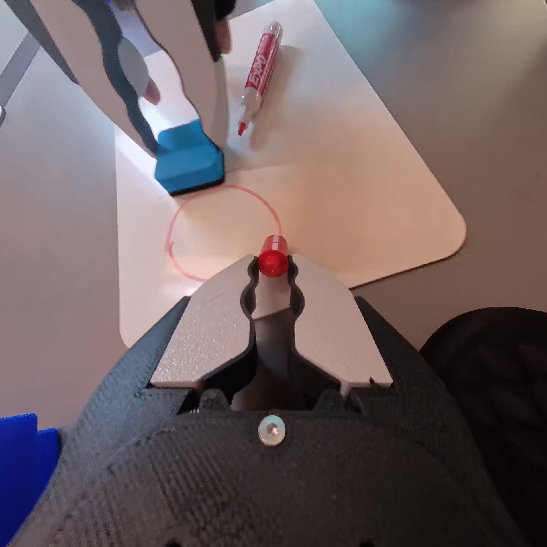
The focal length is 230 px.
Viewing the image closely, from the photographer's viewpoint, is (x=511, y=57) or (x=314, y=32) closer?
(x=511, y=57)

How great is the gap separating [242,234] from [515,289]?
16.3 cm

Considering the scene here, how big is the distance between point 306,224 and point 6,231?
27.7cm

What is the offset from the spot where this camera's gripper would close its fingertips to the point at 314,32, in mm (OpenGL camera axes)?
(40, 223, -77)

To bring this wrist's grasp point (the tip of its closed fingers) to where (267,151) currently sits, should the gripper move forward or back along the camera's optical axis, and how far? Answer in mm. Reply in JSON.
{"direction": "forward", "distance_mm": 41}

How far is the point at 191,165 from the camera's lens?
165 millimetres

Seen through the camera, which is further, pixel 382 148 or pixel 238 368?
pixel 382 148

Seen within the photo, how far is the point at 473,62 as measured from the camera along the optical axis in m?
0.175

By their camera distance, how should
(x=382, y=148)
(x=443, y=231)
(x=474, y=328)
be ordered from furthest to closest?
(x=382, y=148), (x=443, y=231), (x=474, y=328)

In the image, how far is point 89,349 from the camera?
0.159 metres

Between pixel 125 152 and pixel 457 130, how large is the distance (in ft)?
0.902

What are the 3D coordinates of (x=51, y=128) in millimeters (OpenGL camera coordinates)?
(-246, 161, -254)

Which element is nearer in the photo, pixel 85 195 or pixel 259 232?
pixel 259 232

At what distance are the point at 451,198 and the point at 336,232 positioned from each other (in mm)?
74

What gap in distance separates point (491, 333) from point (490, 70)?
0.199 metres

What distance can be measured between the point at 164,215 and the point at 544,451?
0.244 m

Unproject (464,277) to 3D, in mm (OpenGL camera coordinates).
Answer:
(108, -2, -130)

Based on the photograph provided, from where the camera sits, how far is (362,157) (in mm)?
167

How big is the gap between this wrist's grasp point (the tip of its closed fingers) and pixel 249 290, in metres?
0.048

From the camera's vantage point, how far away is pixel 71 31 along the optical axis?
0.390 ft

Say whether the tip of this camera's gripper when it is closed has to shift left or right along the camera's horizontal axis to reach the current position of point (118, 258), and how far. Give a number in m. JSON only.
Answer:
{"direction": "left", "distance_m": 0.121}

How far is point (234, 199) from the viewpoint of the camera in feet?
0.578

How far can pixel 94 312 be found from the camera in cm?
16.8

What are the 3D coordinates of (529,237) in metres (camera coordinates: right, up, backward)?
(0.145, 0.021, -0.130)

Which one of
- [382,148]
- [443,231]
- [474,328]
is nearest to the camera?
[474,328]

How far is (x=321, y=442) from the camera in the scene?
0.158 feet

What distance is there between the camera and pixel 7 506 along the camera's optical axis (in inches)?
4.01
